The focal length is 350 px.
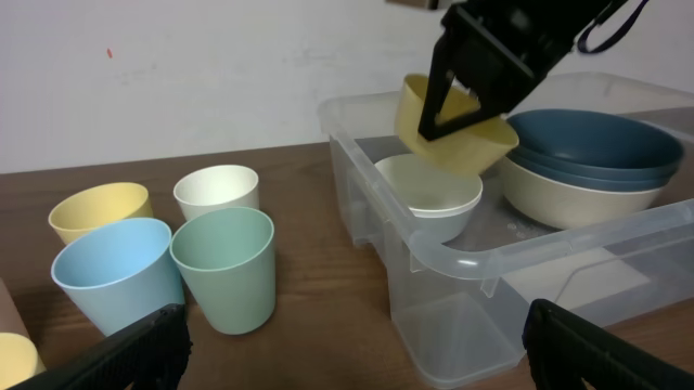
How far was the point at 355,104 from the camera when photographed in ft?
1.237

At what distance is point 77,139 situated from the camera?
1.806ft

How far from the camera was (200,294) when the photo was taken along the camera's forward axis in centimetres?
25.5

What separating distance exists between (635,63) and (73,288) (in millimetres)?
851

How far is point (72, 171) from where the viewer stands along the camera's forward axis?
21.84 inches

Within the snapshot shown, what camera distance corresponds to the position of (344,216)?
0.399 m

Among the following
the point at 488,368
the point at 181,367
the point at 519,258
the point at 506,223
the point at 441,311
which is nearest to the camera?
the point at 181,367

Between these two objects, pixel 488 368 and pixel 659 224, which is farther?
pixel 488 368

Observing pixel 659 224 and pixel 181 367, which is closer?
pixel 181 367

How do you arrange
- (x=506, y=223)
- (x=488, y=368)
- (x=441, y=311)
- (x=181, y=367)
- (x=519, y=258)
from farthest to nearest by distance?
(x=506, y=223) → (x=488, y=368) → (x=441, y=311) → (x=519, y=258) → (x=181, y=367)

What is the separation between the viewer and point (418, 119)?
0.906 ft

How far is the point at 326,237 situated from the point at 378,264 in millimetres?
71

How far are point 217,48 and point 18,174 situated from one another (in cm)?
37.6

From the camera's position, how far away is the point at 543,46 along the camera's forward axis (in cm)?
19.9

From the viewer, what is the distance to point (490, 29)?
20.2 centimetres

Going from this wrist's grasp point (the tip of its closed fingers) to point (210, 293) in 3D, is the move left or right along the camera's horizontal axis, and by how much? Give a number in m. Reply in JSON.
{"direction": "left", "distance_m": 0.098}

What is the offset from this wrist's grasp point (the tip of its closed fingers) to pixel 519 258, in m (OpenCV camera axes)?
(0.082, -0.004, 0.072)

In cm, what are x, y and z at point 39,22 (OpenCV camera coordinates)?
(-41.4, -23.3, 46.7)

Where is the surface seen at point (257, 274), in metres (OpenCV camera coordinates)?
(-0.067, 0.058, 0.258)

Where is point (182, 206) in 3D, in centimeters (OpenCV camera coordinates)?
(-14.9, 0.9, 31.4)

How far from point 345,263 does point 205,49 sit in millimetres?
384

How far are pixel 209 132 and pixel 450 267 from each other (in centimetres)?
51.9

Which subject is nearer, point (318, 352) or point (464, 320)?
point (464, 320)

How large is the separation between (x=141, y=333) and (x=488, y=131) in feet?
0.910

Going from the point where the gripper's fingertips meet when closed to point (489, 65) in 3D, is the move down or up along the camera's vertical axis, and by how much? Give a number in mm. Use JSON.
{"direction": "up", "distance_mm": 109}

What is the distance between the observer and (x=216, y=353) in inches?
10.83

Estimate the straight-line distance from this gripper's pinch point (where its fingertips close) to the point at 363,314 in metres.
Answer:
0.221
